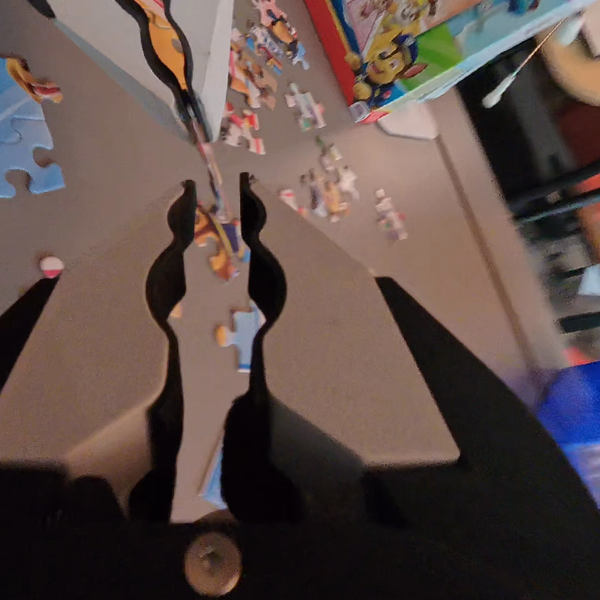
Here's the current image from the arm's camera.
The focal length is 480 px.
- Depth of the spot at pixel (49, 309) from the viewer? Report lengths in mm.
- around 80 mm
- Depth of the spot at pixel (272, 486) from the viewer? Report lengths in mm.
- around 236 mm
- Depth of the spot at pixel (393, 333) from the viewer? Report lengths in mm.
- around 88 mm
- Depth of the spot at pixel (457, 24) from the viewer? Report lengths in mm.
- around 387 mm
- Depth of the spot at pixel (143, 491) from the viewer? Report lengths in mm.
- around 201 mm
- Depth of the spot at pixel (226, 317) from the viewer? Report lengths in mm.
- around 262 mm
